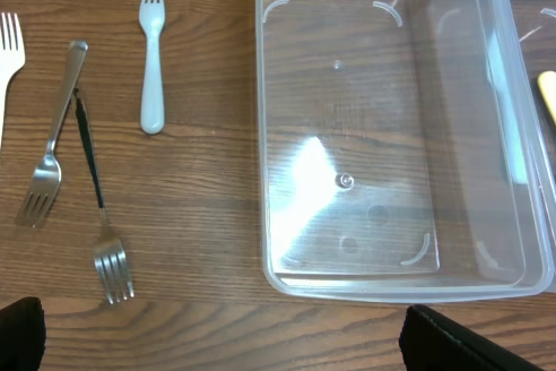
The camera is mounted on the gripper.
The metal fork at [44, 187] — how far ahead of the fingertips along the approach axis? 8.7 inches
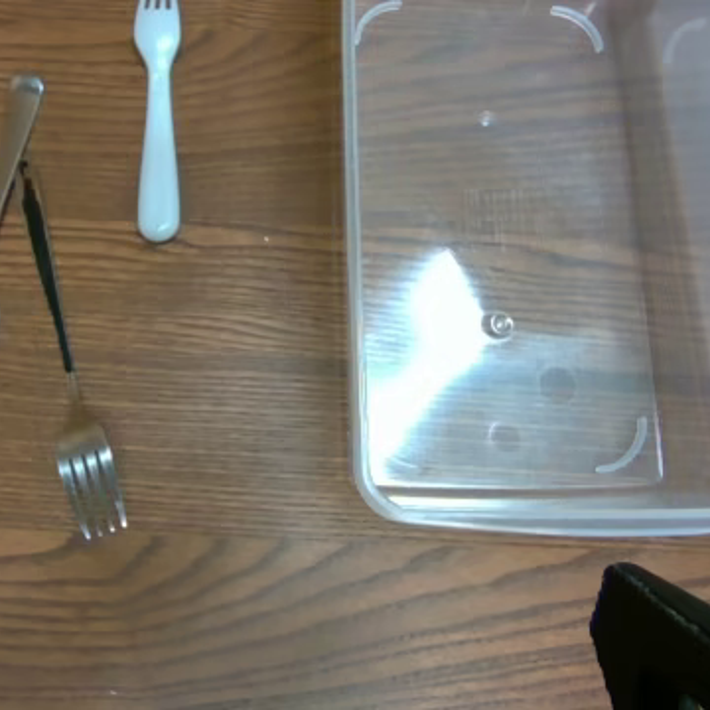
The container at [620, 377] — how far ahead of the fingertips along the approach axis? 8.8 inches
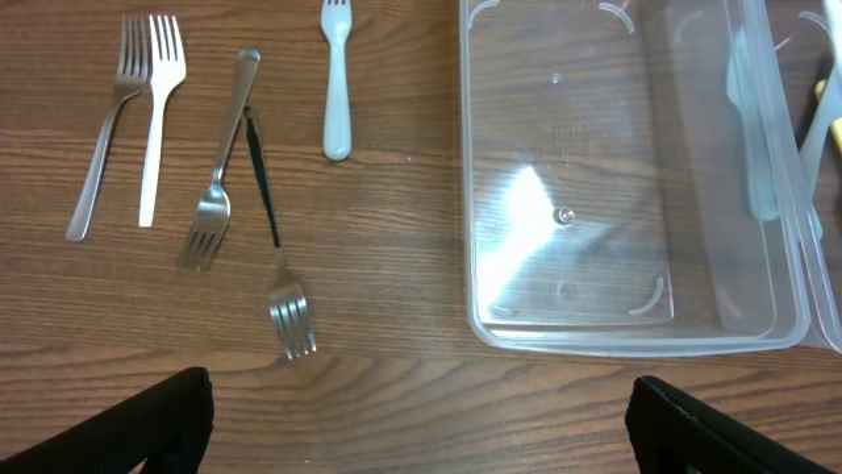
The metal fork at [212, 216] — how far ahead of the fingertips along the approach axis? 8.9 inches
